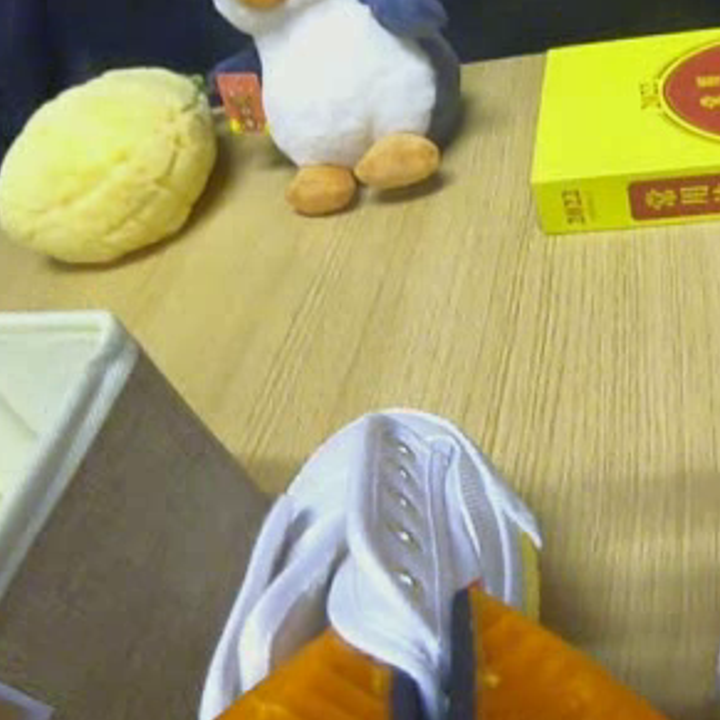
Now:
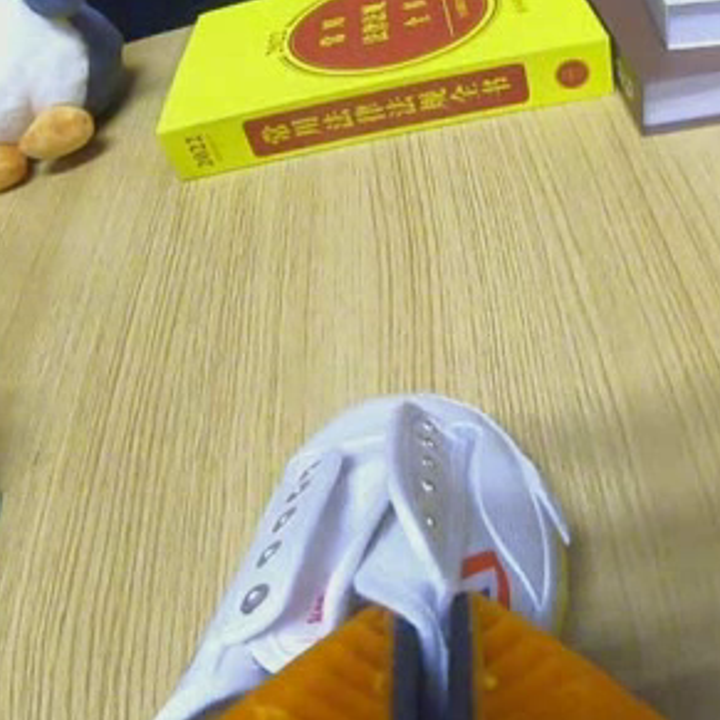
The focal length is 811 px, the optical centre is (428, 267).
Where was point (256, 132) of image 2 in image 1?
[639, 194]
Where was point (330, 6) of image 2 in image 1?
[699, 60]
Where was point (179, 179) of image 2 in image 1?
[543, 231]
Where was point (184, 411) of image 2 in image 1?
[576, 503]
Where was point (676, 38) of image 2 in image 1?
out of view
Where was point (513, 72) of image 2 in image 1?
out of view
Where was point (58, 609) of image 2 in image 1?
hidden
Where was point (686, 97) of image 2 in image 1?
out of view
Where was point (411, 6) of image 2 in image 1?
out of view
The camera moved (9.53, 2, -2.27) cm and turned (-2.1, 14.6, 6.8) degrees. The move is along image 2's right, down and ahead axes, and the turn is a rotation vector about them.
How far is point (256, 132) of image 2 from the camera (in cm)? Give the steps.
Match in image 1: (639, 194)
Lens distortion: too large to triangulate
Depth by eye ≈ 44.8 cm
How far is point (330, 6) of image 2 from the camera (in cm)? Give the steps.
Match in image 1: (699, 60)
Lens distortion: too large to triangulate
Depth by eye ≈ 52.8 cm
